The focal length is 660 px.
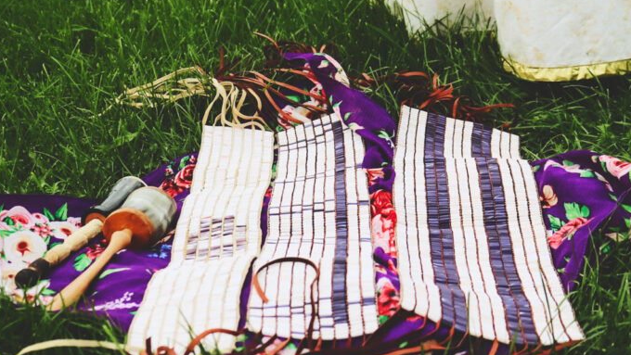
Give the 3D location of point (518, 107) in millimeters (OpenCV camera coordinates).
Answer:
(577, -201, 1874)

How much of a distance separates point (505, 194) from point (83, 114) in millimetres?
1176

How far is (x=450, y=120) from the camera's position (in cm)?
172

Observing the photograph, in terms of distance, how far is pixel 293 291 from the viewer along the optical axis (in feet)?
3.82

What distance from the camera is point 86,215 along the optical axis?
1409 millimetres

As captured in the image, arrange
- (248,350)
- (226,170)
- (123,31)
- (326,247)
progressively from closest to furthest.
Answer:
(248,350), (326,247), (226,170), (123,31)

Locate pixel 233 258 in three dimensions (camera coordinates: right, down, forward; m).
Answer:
(-0.16, 0.16, 1.29)

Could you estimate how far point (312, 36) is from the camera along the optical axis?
2.21m

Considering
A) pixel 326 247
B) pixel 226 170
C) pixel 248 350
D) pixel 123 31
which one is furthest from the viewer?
pixel 123 31

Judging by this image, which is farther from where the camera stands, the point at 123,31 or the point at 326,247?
the point at 123,31

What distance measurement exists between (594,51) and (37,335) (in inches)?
57.4

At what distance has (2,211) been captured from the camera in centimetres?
134

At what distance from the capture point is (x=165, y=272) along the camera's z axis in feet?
4.09

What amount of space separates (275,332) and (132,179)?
1.85ft

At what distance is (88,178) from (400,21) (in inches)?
43.0

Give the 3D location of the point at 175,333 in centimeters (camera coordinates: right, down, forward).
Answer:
(-23, 25, 109)

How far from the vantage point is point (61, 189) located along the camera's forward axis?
5.25 ft

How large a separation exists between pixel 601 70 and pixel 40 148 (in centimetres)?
150

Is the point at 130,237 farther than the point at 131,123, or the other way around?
the point at 131,123

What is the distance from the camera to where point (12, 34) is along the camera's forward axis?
227 cm

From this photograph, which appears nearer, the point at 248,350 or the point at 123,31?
the point at 248,350

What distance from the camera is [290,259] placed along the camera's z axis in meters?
1.21

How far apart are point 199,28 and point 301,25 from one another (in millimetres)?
349
